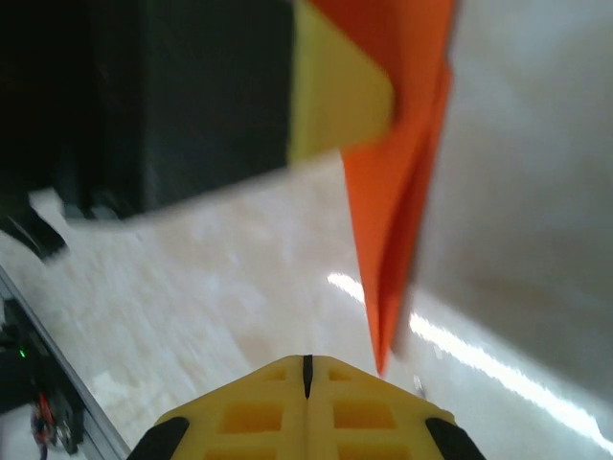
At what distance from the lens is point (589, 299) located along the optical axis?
88 millimetres

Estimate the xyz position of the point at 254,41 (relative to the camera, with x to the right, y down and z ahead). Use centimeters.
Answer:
(-1.1, -4.0, 7.7)

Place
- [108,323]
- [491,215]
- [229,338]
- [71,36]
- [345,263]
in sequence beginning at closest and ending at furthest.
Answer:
[71,36]
[491,215]
[345,263]
[229,338]
[108,323]

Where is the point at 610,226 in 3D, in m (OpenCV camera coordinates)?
(0.068, -0.002, 0.084)

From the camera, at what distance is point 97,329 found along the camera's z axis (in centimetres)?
28.8

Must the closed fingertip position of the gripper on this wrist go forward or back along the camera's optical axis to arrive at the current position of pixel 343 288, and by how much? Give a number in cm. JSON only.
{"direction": "forward", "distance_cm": 4.0}

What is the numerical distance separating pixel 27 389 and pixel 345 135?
433 millimetres

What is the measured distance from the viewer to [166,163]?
0.265ft

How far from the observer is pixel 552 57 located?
0.282 feet

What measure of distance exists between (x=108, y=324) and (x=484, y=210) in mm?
268

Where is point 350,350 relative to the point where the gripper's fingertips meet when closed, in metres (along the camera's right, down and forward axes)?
(0.015, 0.007, 0.043)

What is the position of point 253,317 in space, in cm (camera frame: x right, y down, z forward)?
(-2.4, 3.7, 16.8)

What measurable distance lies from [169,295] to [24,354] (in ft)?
0.914

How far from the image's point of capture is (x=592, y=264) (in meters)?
0.087

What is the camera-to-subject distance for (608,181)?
0.083 metres

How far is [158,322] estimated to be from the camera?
22.4cm

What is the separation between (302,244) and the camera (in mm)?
143

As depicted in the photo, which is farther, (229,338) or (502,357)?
(229,338)

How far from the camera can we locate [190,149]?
80 mm

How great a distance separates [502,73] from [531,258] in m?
0.047

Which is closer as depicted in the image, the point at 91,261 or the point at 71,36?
the point at 71,36

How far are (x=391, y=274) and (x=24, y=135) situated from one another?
10.1 cm

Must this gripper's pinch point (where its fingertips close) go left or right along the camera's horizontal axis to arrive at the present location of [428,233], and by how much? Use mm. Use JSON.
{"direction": "right", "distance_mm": 35}

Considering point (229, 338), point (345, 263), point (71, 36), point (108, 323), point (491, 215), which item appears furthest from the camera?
point (108, 323)

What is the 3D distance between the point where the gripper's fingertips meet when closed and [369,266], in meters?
0.044

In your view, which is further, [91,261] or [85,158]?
[91,261]

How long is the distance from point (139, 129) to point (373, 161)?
0.222 feet
